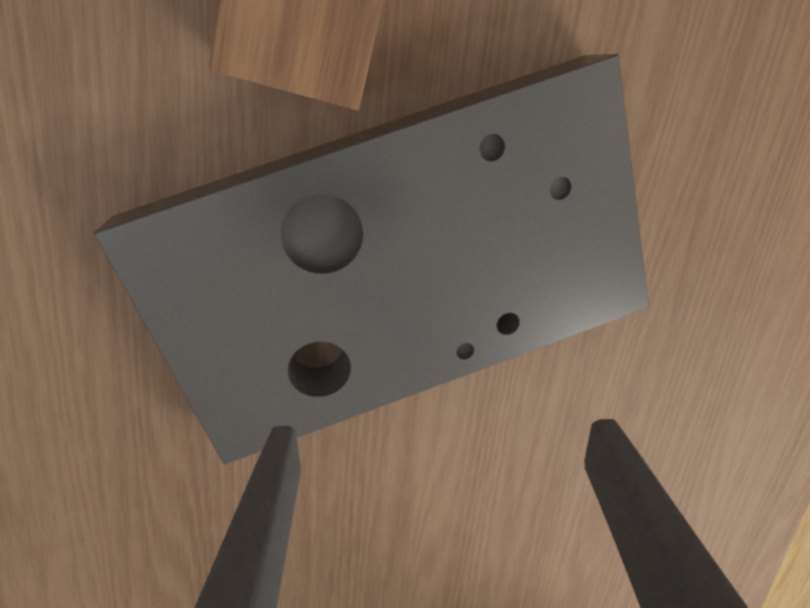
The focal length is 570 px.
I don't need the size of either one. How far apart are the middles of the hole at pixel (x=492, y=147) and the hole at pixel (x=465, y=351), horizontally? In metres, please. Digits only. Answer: 0.085
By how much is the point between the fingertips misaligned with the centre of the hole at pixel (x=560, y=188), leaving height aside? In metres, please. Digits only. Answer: 0.082
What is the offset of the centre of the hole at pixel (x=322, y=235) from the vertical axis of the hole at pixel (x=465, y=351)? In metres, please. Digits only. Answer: 0.080
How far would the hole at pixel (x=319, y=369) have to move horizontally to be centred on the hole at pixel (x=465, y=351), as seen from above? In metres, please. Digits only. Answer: 0.062
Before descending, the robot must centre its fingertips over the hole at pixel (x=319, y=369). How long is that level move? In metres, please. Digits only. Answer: 0.046
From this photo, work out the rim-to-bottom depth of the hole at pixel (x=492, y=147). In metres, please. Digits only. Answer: 0.006
